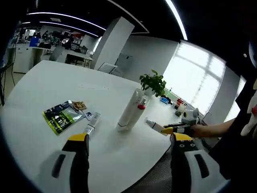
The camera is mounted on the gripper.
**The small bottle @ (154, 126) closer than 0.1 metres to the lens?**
No

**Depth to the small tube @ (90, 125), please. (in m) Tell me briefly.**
Depth: 0.25 metres.

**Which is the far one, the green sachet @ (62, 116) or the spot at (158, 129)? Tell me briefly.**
My answer is the spot at (158, 129).

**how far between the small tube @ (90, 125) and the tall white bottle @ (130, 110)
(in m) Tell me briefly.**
Somewhere around 0.15 metres.

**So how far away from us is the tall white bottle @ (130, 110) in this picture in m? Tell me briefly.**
Estimated at 0.29 metres.

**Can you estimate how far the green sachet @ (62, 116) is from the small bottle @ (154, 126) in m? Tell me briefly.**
They're about 0.36 metres apart.

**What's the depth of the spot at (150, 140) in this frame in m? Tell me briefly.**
The camera is 0.36 metres from the spot at (150, 140).

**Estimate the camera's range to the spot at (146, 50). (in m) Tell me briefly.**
Its depth is about 2.90 metres.

